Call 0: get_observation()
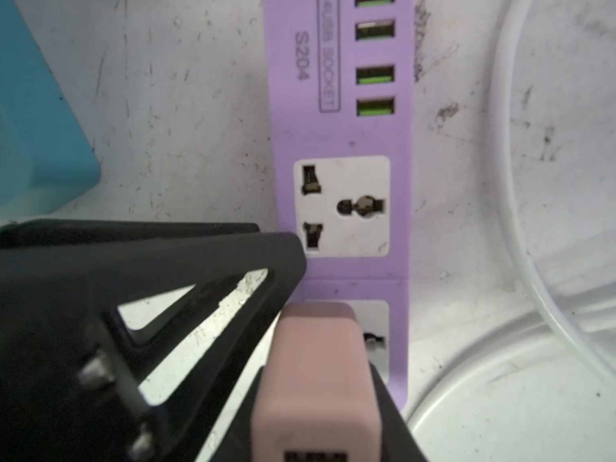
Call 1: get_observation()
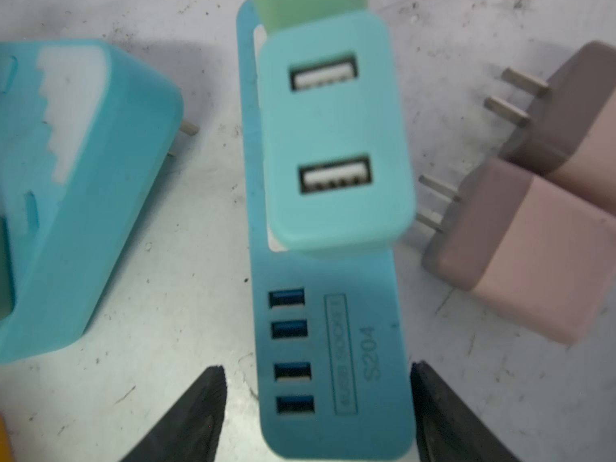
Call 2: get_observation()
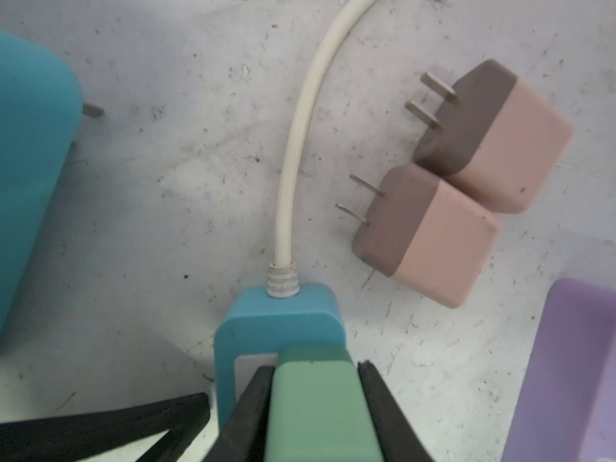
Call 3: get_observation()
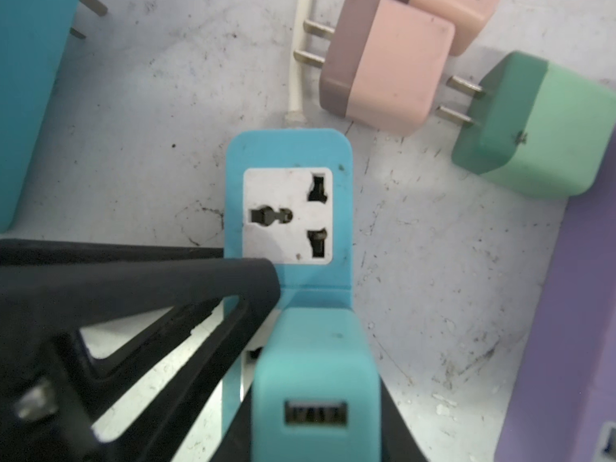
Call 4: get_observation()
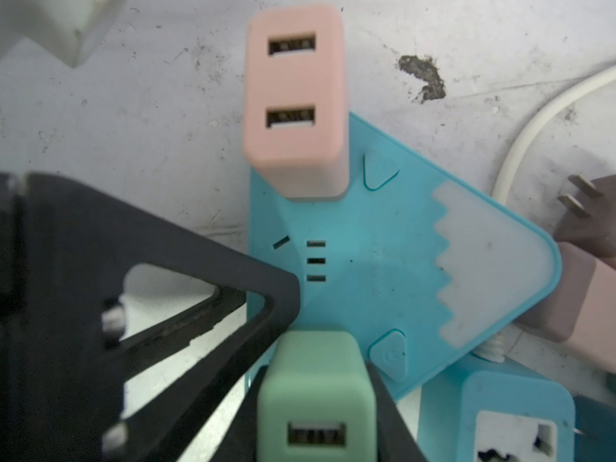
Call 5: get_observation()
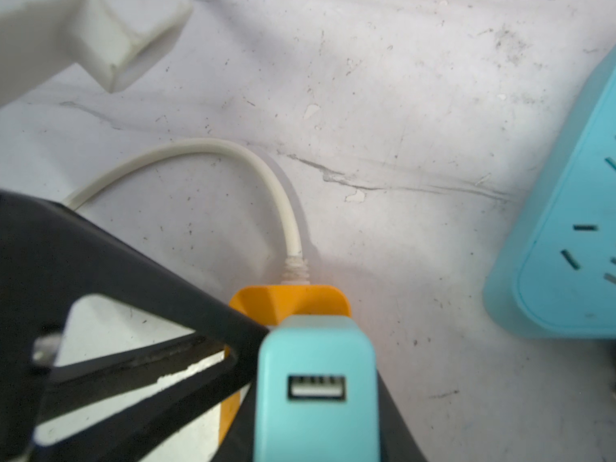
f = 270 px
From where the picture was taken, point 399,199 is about 14.1 cm away.
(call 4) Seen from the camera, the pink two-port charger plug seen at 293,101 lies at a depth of 6.6 cm.
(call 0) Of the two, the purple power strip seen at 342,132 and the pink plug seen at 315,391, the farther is the purple power strip.
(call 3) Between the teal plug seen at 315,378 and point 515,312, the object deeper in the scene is point 515,312.
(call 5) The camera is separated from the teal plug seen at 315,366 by 5.8 cm.
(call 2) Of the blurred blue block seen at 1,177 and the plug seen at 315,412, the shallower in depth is the plug.
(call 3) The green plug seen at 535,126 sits 9.9 cm from the camera.
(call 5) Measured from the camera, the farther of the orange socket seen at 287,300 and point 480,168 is point 480,168.
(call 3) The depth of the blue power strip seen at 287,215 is 10.5 cm.
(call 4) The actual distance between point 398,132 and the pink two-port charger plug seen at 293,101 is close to 10.3 cm.
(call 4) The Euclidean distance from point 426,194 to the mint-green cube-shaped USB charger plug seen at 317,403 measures 7.7 cm.
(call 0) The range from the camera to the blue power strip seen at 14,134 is 10.9 cm.
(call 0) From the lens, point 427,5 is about 10.8 cm away.
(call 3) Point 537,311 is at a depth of 12.3 cm.
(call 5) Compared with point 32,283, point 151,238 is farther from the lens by 10.2 cm.
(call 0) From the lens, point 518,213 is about 11.9 cm away.
